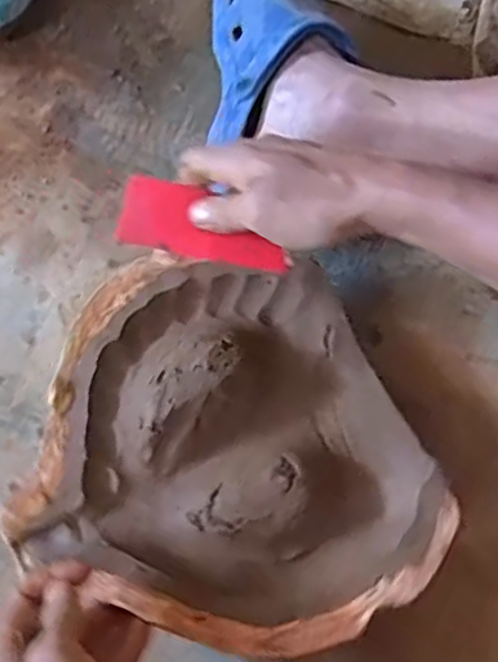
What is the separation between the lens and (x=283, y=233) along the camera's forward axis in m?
0.43

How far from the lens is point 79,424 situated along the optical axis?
486mm

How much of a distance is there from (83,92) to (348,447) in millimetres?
399

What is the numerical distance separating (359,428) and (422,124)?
0.21 meters

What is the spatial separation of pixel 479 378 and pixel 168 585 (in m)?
0.29

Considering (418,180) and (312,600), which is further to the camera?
(312,600)

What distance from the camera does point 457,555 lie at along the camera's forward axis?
520 mm

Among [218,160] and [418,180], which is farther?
[218,160]

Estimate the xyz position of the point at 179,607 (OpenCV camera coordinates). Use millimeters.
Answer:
(-43, 171, 449)

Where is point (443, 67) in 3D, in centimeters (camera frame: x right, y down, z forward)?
(17.9, -24.5, 71.3)

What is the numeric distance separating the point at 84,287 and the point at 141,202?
138mm

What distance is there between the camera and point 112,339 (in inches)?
20.06

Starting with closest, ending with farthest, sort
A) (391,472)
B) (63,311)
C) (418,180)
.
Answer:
(418,180) < (391,472) < (63,311)

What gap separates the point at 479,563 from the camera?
520 millimetres

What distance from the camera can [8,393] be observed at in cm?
54.4

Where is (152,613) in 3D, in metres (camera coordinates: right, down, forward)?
(-0.059, 0.173, 0.441)

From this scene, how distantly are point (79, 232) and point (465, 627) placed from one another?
1.358 feet

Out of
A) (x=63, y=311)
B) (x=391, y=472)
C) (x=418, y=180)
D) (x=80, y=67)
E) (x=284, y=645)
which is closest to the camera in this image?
(x=418, y=180)

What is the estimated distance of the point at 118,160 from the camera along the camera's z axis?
0.64 m

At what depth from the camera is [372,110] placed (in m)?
0.53

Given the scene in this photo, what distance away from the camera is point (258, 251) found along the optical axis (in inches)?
19.00

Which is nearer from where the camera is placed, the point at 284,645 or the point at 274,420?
the point at 284,645

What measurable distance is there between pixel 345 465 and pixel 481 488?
11.7 centimetres
